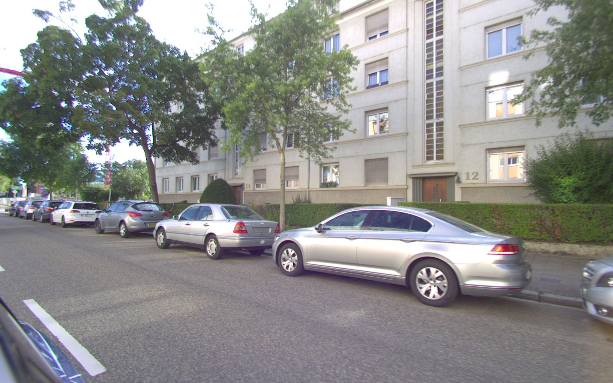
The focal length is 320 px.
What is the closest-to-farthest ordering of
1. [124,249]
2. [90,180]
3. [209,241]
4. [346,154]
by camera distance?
[209,241] → [124,249] → [346,154] → [90,180]

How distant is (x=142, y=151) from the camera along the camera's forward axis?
24.6 metres

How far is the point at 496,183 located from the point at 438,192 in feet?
9.55

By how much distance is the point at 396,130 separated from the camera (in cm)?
1887

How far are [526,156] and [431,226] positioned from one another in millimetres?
13089

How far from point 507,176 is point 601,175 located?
647cm

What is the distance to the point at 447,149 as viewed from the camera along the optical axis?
20.3 m

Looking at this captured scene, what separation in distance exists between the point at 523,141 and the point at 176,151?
22.5 meters

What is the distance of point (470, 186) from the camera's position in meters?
16.2

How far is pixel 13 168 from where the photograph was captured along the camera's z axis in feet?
120

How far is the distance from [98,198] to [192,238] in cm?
3488

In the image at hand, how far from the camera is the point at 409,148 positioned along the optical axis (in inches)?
725

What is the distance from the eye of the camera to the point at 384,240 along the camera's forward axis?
200 inches

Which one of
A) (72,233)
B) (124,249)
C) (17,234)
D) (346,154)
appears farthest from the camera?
(346,154)

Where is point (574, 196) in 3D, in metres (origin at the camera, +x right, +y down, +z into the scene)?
(8.30, 0.18, 9.67)

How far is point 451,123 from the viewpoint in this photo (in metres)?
17.0

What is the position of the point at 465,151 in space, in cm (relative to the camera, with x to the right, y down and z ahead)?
(841, -196, 1639)

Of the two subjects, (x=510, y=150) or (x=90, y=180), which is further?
(x=90, y=180)

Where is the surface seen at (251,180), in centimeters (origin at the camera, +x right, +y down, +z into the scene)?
(-427, -81, 2720)

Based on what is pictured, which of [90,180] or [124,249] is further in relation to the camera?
[90,180]

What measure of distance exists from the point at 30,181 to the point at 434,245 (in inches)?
1917

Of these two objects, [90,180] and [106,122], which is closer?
[106,122]

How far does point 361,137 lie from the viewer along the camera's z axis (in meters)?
20.4
